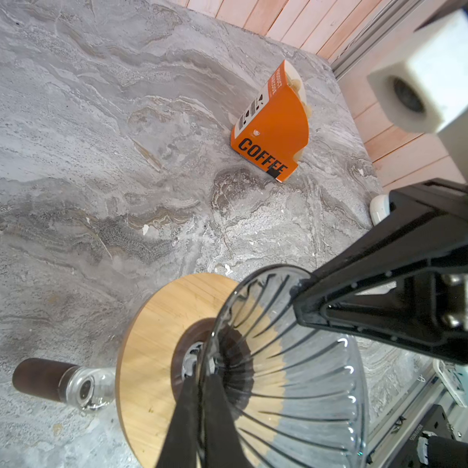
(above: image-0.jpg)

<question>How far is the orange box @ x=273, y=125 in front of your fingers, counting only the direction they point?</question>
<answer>33.7 cm</answer>
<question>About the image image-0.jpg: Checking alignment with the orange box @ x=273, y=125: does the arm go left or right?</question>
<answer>Right</answer>
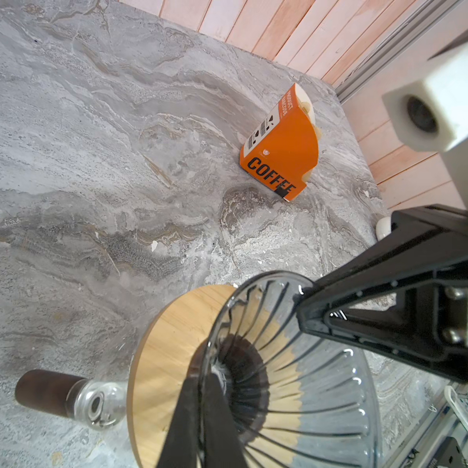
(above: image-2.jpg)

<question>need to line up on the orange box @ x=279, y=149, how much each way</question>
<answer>11.8 cm right and 2.8 cm up</answer>
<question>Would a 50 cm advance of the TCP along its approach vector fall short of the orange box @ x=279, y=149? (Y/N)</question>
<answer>N</answer>
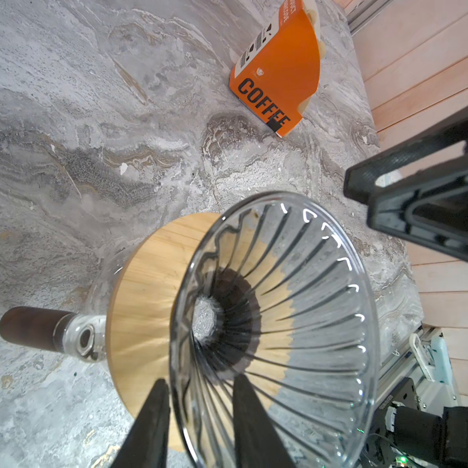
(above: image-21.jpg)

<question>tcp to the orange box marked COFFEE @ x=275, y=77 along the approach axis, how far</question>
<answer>32.3 cm</answer>
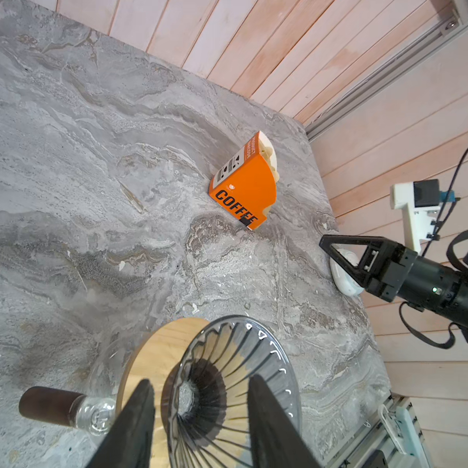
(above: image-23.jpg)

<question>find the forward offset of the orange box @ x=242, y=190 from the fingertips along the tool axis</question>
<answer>36.1 cm</answer>
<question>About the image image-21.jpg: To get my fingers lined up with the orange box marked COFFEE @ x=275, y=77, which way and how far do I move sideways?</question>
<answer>10.0 cm right</answer>
